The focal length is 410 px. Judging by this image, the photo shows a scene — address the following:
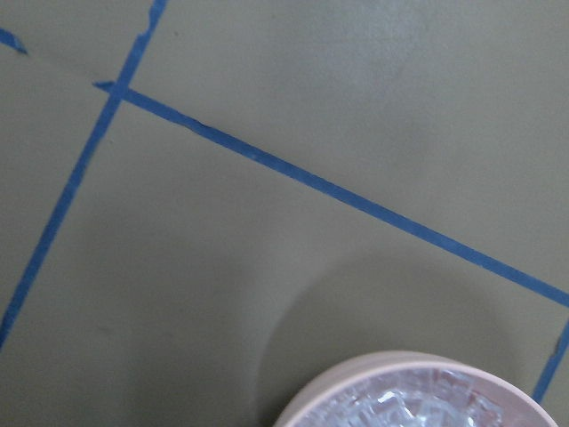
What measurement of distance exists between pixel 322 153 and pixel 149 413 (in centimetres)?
24.2

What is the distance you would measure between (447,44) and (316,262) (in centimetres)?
19.8

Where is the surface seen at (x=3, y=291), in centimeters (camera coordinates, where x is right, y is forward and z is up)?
(-21.5, 31.1, -6.0)

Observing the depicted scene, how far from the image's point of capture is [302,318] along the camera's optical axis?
1.053ft

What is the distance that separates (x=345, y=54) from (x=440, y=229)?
6.09 inches

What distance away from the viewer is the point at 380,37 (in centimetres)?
31.6

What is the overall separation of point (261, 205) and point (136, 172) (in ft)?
0.32

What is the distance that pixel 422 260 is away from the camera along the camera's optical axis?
0.32 m

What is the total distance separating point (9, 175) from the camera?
30.8cm

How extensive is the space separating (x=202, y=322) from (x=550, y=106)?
0.32 metres

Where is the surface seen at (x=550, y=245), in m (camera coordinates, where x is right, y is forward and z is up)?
(0.212, 0.328, -0.027)

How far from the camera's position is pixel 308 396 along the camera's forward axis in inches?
9.71

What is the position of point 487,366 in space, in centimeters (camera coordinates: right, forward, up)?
(16.2, 32.8, -12.4)

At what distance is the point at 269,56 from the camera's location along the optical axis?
31.3 cm

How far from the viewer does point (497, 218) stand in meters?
0.33

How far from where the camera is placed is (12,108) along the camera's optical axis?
1.006 ft

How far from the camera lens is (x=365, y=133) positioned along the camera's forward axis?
0.32 meters

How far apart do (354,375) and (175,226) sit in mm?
170
